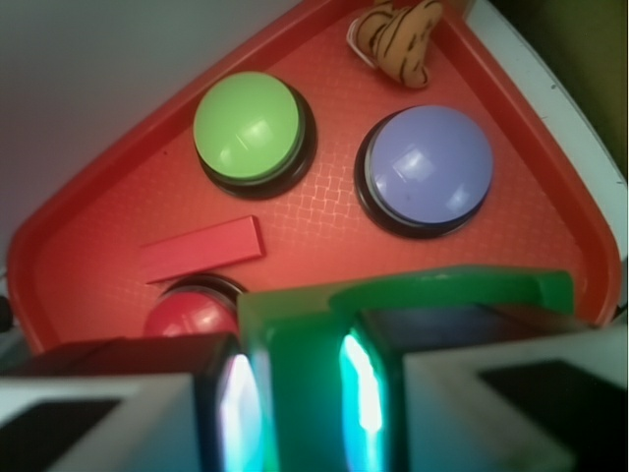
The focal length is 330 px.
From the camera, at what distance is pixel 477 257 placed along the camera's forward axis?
220mm

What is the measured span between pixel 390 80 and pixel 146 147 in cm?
19.4

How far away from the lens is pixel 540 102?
0.737ft

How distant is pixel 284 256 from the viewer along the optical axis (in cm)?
23.6

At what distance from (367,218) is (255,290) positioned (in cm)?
9.6

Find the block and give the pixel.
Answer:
[295,324]

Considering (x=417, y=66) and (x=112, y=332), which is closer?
(x=417, y=66)

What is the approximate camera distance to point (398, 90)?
23.3 cm

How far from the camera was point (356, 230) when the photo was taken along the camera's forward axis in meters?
0.231

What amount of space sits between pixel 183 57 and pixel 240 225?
0.139 m

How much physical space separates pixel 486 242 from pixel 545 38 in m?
0.164

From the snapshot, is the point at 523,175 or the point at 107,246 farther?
the point at 107,246

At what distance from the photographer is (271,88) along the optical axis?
0.208 m

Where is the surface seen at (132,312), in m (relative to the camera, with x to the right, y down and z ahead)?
(-0.132, 0.057, 0.252)

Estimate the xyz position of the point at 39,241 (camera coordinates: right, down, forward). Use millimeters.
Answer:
(-224, 1, 266)

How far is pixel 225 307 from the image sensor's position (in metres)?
0.212

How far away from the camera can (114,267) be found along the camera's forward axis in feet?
0.841
